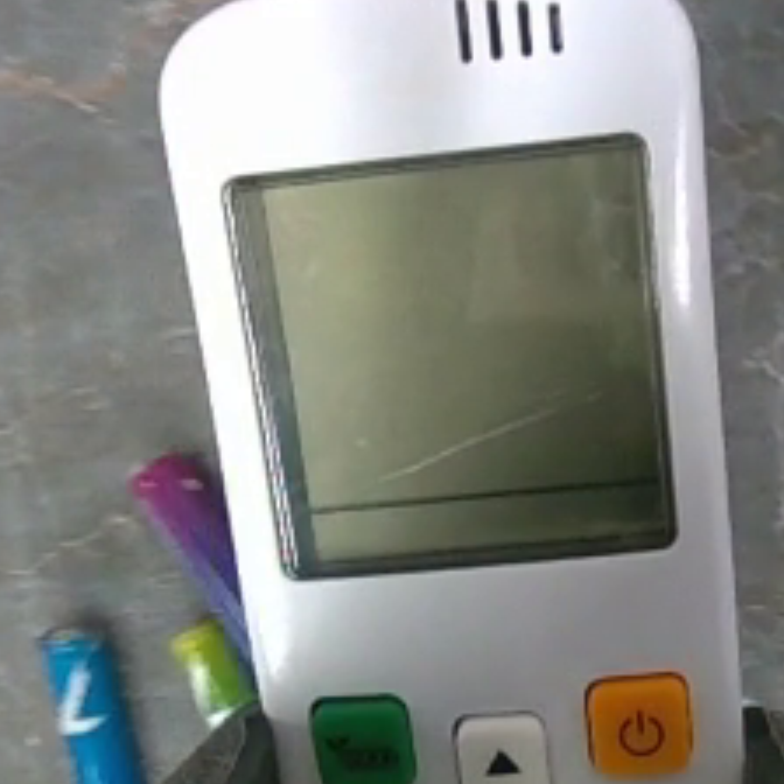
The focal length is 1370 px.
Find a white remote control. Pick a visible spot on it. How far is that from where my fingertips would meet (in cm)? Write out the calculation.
Where the fingertips would meet: at (519, 747), depth: about 14.9 cm
White remote control: at (432, 155), depth: about 11.1 cm
Forward = object depth - fingertip depth = 11.1 - 14.9 = -3.8 cm
Right of the fingertips: about -0.7 cm
Down from the fingertips: about -5.3 cm
Total distance = sqrt(forward^2 + right^2 + down^2) = sqrt((-3.8)^2 + (-0.7)^2 + (-5.3)^2) = 6.6 cm
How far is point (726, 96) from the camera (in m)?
0.188
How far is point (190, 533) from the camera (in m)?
0.216
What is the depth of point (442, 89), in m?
0.110
